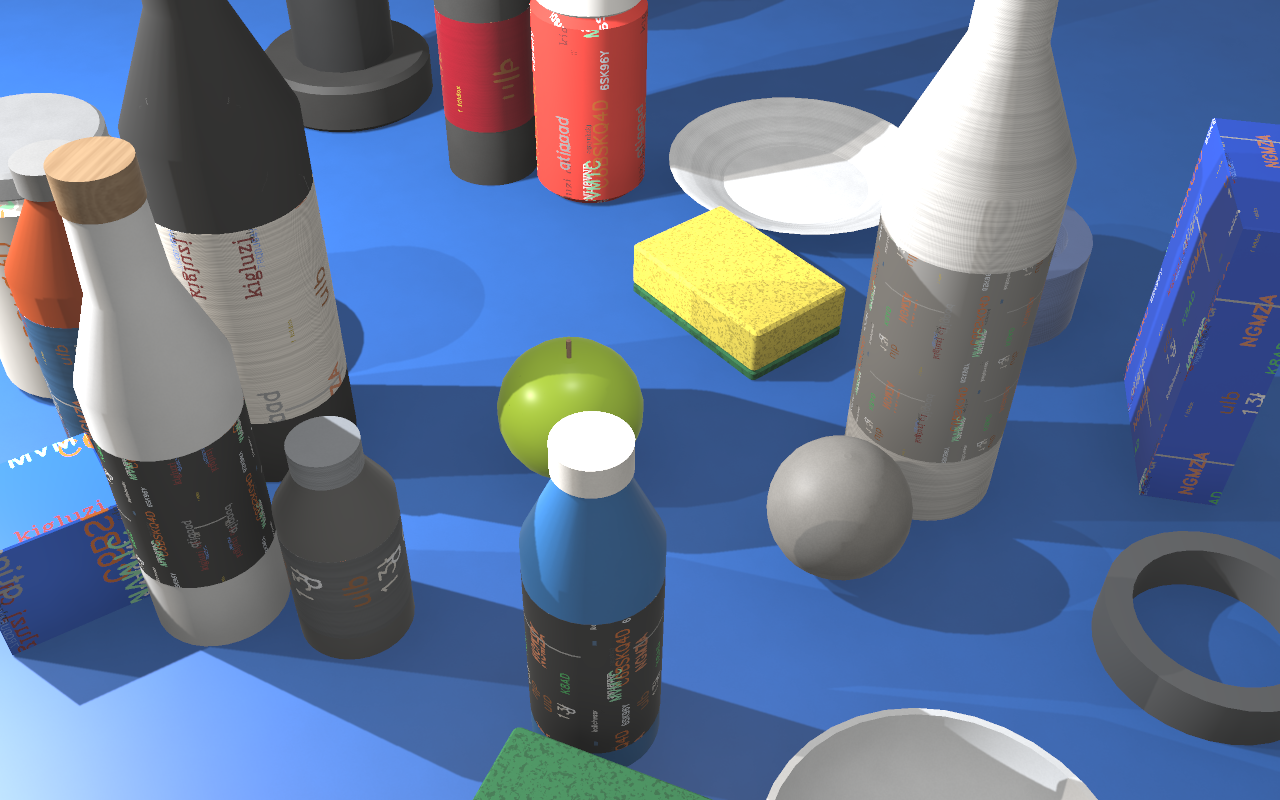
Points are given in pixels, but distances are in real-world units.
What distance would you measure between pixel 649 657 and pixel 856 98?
58.4cm

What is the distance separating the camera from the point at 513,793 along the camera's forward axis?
19.13 inches

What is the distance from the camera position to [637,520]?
454 mm

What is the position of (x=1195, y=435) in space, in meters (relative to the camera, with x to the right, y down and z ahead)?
(0.267, 0.017, 0.620)

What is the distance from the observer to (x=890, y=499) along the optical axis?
0.570 metres

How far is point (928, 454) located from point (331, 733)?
296 millimetres

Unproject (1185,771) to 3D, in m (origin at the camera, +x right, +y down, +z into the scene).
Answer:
(0.226, 0.154, 0.534)

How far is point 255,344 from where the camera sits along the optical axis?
0.593 metres

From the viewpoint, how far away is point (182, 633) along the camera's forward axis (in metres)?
0.571

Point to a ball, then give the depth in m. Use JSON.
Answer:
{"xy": [839, 508], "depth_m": 0.564}

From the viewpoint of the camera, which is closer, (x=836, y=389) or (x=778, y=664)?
(x=778, y=664)

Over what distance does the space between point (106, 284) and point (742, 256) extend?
38.1 cm

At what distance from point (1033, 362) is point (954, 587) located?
0.596 ft

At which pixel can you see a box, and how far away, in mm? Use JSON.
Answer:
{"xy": [1210, 320], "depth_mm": 577}

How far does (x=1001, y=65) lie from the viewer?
49.8cm

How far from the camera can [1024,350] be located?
0.588 meters

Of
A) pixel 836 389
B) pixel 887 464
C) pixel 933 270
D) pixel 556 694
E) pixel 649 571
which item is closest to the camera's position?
pixel 649 571

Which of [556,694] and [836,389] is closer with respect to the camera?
[556,694]

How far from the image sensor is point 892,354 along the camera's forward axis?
0.584 m
